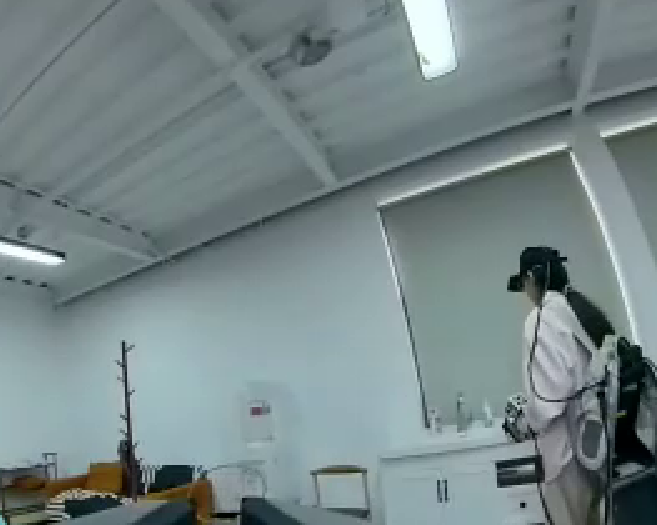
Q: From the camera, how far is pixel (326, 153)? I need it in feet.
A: I'd say 9.3 feet.
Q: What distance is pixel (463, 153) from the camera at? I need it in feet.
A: Roughly 9.6 feet from the viewpoint.
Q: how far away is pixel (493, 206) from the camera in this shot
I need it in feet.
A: Pixel (493, 206) sits about 9.2 feet away.
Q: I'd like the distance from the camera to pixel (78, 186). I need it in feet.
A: Close to 7.6 feet.
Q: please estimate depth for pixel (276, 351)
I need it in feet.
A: 9.7 feet, roughly.
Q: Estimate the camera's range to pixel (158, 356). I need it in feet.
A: Maybe 10.6 feet.
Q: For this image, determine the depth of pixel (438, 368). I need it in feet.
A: Pixel (438, 368) sits about 8.6 feet away.
